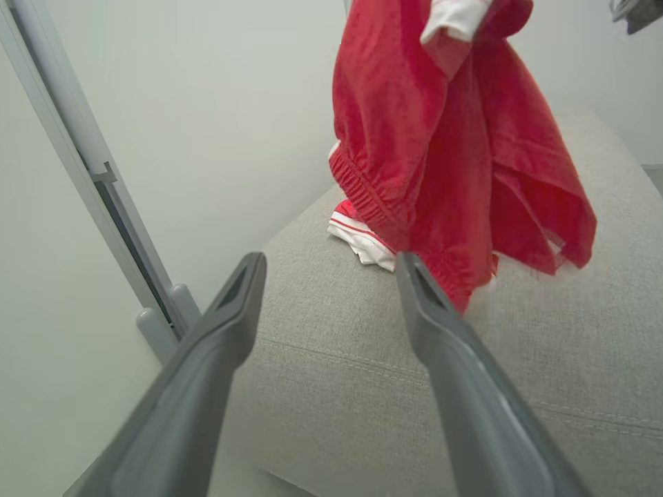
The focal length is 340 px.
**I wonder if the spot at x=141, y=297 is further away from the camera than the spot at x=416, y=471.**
Yes.

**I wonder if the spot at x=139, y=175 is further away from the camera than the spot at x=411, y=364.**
Yes.

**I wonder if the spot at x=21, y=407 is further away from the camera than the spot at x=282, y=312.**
Yes.

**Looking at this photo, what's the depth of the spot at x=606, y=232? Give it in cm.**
Around 33.1 centimetres.

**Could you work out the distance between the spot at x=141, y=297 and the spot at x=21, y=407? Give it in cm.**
Around 22.5 centimetres.

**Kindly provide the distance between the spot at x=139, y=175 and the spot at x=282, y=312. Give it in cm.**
Around 42.4 centimetres.

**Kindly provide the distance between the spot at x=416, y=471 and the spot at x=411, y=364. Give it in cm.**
Around 9.4 centimetres.

